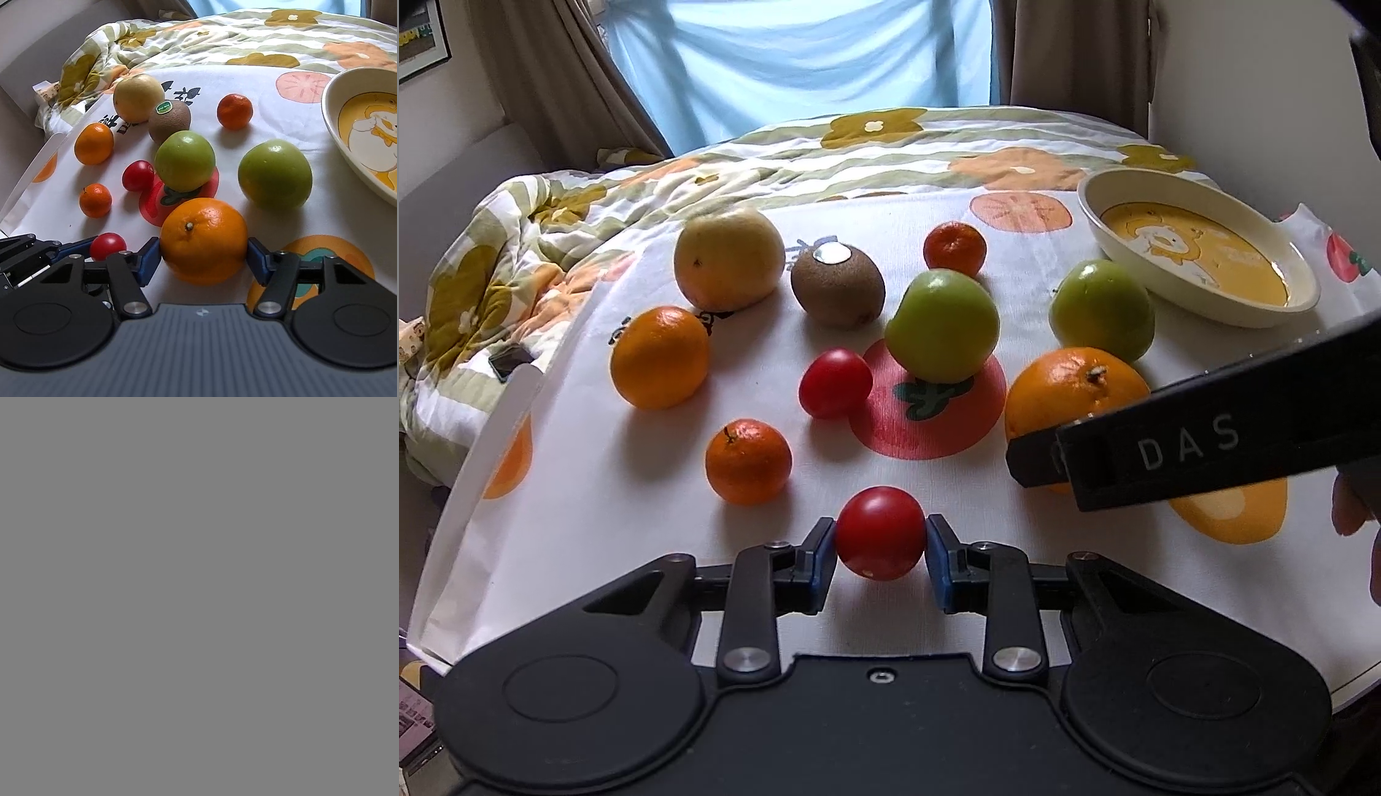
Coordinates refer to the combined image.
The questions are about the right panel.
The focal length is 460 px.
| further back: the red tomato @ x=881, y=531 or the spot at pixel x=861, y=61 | The spot at pixel x=861, y=61. |
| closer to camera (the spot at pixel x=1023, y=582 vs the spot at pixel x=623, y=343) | The spot at pixel x=1023, y=582. |
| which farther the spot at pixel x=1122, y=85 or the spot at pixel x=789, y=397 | The spot at pixel x=1122, y=85. |
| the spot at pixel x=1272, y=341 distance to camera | 8.5 inches. |
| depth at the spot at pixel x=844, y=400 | 8.1 inches. |
